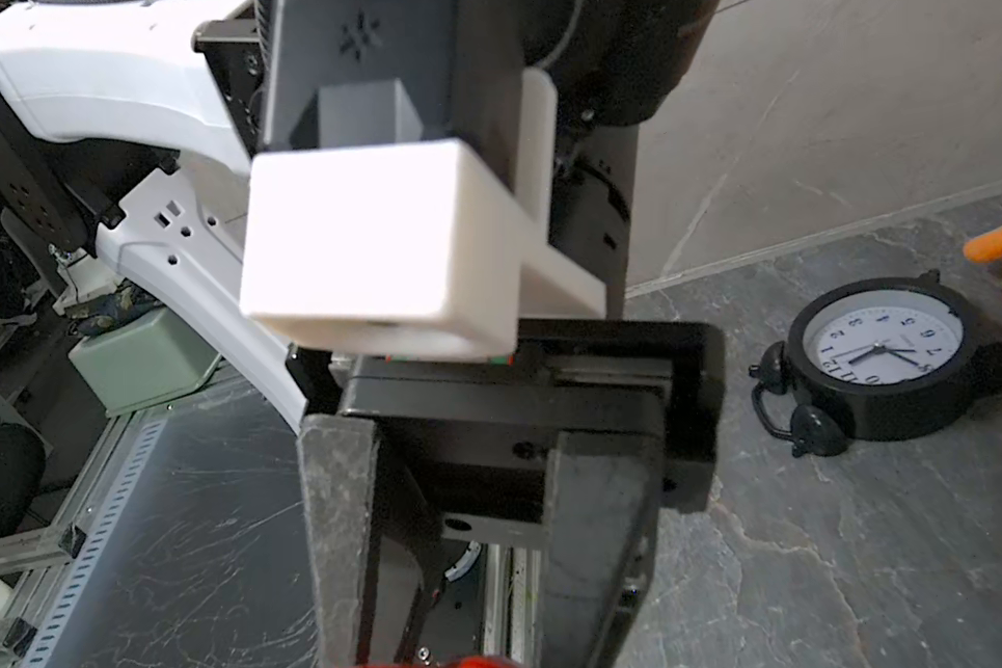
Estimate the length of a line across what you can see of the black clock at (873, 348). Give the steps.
Physical span ≈ 10.8 cm
Edge pixels: (860, 282), (892, 440)
Apparent span = √((892 - 860)² + (440 - 282)²) = 161 px
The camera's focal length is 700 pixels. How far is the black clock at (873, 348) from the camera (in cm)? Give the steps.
Depth = focal length · physical span / apparent span = 700 · 10.8 / 161 = 47.0 cm
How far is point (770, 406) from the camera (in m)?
0.500
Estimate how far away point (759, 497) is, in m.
0.459
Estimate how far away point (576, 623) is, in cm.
13.5
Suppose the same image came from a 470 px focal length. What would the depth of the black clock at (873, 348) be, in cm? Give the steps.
Depth = focal length · physical span / apparent span = 470 · 10.8 / 161 = 31.5 cm
